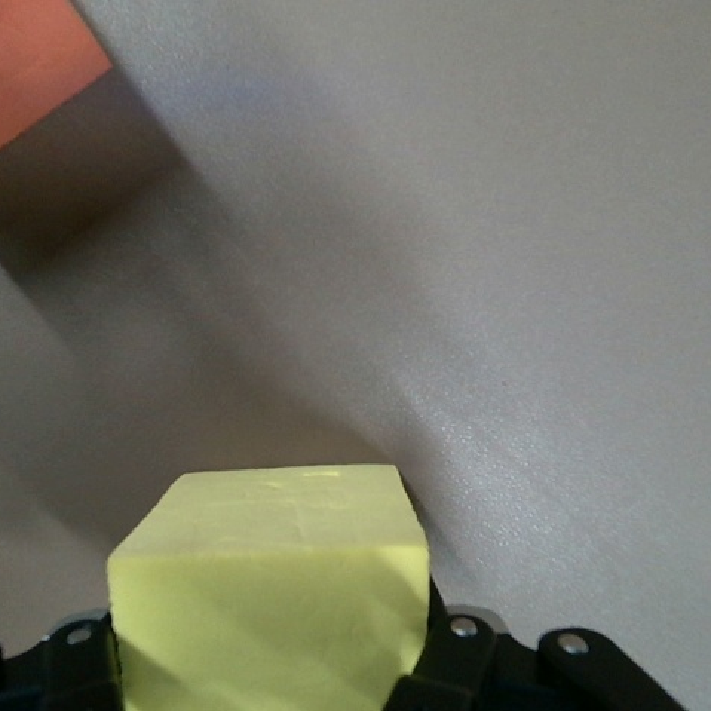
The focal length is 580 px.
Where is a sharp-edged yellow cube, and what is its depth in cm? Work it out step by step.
Position in the image: (270, 587)
Endpoints: (110, 588), (428, 588)
Span in the image = 428 − 110 = 318 px
Physical span ≈ 6.1 cm
Depth = focal length × physical span ÷ span in the image = 580 × 6.1 ÷ 318 = 11.1 cm
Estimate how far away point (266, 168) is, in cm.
16.1
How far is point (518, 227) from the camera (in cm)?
16.3
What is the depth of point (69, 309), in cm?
16.4
